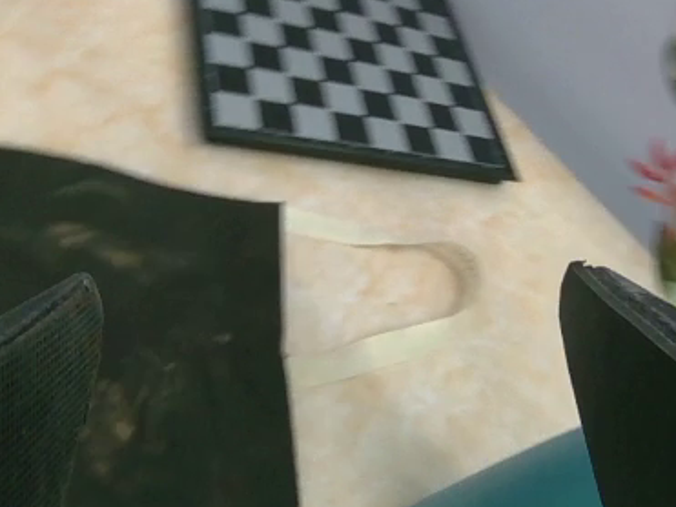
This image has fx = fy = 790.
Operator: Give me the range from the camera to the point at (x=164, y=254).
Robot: approximately 56.2 cm
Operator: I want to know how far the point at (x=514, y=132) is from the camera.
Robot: approximately 83.5 cm
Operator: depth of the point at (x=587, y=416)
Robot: approximately 13.8 cm
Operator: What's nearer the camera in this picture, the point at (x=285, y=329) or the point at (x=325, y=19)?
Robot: the point at (x=285, y=329)
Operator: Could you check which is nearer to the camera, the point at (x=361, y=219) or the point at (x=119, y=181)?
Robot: the point at (x=119, y=181)
